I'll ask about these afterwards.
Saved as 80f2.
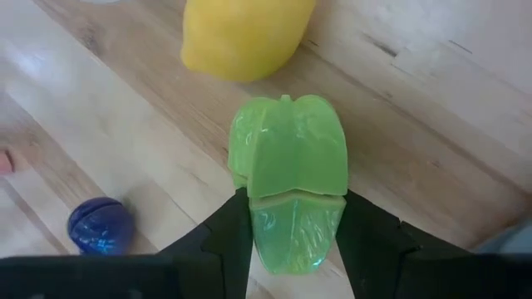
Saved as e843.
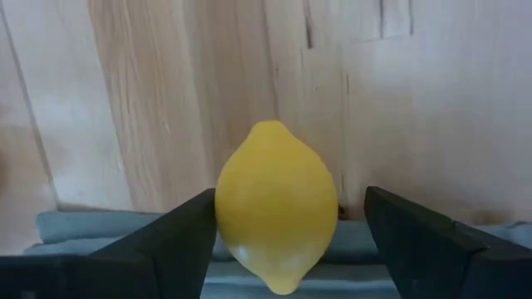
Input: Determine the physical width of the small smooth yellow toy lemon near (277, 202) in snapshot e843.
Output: roughly 1.9 in
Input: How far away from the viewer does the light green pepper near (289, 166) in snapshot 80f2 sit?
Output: Looks like 3.5 in.
